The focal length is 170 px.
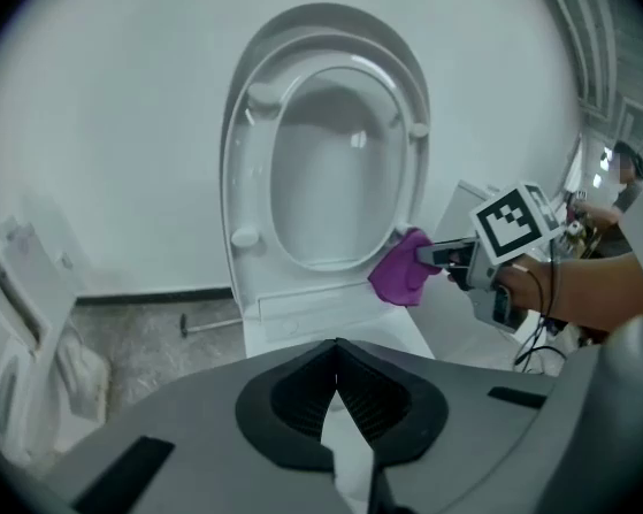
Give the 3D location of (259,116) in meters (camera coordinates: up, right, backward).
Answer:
(0.185, -0.084, -0.187)

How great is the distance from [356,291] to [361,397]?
333 millimetres

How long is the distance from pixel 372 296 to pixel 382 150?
328mm

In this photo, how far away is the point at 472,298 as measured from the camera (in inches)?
7.08

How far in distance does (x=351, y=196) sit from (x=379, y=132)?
13.9 cm

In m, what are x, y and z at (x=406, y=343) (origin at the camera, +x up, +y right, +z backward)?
(-0.196, 0.189, -0.346)

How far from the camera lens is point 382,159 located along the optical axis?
317mm

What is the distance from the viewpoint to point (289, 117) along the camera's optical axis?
0.238 metres

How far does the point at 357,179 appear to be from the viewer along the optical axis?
0.329 m

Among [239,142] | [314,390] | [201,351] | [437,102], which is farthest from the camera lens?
[201,351]

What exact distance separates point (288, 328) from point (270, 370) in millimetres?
286

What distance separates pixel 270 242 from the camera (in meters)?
0.290

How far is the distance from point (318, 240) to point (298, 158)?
0.172 meters

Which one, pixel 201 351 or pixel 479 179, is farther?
pixel 479 179

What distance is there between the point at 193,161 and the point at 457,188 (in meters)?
0.919

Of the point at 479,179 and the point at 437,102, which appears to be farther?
the point at 479,179

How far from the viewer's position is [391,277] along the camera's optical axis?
11.84 inches

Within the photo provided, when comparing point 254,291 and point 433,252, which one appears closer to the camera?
point 433,252

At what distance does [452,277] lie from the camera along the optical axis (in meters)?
0.237

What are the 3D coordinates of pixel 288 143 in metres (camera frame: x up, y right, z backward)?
(0.191, -0.058, -0.260)

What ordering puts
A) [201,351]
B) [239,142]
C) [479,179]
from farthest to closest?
[479,179], [201,351], [239,142]

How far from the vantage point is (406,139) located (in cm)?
30.0

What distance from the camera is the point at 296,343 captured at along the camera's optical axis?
0.332 metres
